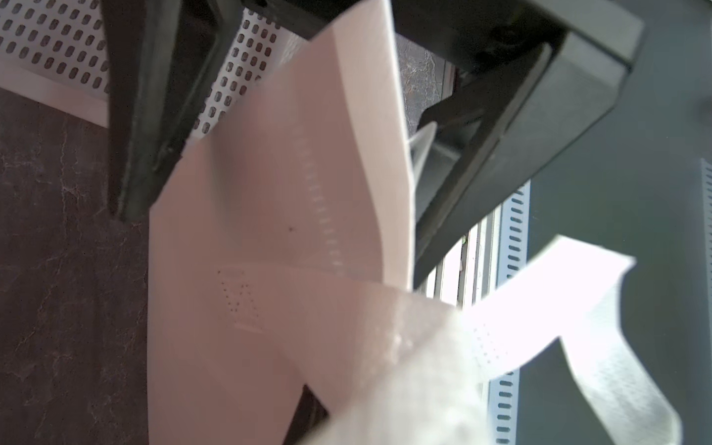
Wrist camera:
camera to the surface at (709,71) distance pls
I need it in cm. 60.0 cm
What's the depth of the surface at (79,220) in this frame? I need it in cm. 26.1 cm
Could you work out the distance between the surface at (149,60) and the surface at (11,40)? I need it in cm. 32.8 cm
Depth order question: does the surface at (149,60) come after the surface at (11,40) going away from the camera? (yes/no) no
